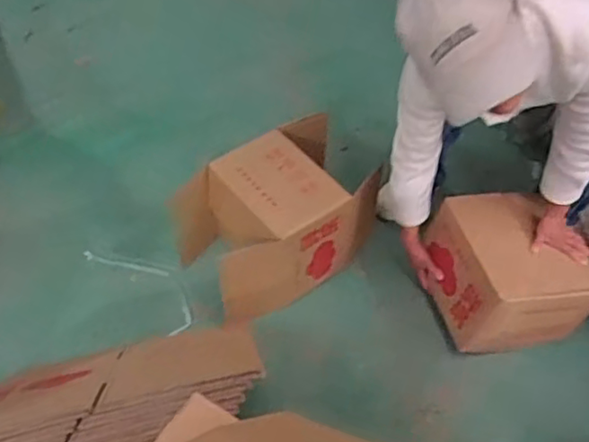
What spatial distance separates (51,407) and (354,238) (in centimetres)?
86.4

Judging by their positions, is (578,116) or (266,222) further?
(266,222)

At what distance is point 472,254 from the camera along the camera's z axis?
1.469 m

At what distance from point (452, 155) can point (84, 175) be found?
4.021ft

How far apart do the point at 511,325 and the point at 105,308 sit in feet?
3.491

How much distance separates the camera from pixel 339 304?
5.561ft

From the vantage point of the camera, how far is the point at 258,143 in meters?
1.640

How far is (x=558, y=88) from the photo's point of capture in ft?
3.735

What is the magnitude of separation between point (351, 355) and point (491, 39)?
3.082ft

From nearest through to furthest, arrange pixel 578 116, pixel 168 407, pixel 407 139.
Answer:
pixel 168 407
pixel 578 116
pixel 407 139

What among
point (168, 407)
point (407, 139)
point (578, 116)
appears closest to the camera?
point (168, 407)

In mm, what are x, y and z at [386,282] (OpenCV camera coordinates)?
(252, 169, 1742)

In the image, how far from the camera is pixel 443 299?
5.302 feet

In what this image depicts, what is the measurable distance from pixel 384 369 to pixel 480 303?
0.328m

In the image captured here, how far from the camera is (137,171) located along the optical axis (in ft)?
7.512

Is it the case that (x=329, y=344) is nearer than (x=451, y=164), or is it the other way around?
(x=329, y=344)

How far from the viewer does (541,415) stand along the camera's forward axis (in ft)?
5.091

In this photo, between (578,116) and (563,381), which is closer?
(578,116)

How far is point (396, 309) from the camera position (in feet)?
5.610

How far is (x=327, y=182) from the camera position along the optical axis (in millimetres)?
1576

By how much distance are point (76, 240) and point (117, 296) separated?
0.214 meters

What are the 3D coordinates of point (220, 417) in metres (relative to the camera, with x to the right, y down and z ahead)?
(-0.103, 0.273, 0.885)

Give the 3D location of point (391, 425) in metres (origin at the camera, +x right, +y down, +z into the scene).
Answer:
(0.231, 0.489, 1.521)
